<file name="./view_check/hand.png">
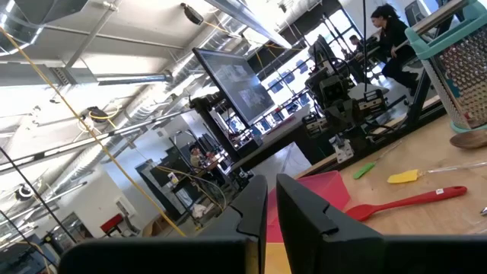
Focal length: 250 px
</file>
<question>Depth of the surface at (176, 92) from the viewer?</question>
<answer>5.24 m</answer>
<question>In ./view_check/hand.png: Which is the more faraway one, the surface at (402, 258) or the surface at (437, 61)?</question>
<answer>the surface at (437, 61)</answer>
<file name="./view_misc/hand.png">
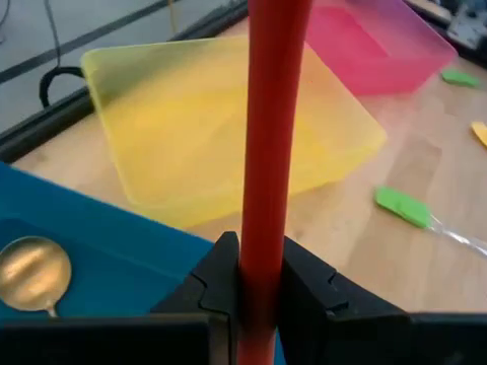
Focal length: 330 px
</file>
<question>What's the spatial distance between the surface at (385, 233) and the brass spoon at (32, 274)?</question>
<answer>0.32 m</answer>
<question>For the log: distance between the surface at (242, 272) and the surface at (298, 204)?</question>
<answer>0.27 m</answer>
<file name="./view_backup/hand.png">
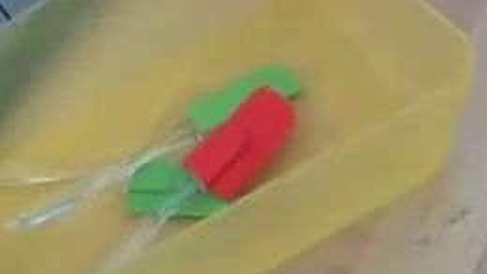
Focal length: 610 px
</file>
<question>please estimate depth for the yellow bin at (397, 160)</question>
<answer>0.26 m</answer>
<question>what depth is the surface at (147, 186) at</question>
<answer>0.32 m</answer>
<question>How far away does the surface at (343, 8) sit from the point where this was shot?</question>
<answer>0.35 m</answer>
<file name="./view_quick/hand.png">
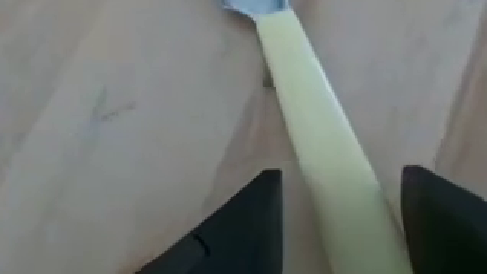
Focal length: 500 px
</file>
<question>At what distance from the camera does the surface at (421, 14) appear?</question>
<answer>0.12 m</answer>
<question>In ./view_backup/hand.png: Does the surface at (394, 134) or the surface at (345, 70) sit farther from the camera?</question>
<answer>the surface at (345, 70)</answer>
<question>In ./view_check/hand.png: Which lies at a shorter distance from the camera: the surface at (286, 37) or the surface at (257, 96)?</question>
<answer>the surface at (257, 96)</answer>
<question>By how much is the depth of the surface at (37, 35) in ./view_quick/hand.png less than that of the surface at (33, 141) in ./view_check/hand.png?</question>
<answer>3.80 m</answer>
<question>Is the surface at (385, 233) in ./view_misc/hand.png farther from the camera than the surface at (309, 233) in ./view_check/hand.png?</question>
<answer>yes</answer>
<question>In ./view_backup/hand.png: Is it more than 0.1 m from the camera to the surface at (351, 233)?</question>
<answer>yes</answer>
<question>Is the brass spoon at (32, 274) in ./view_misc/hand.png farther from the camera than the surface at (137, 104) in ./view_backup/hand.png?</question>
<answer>no</answer>
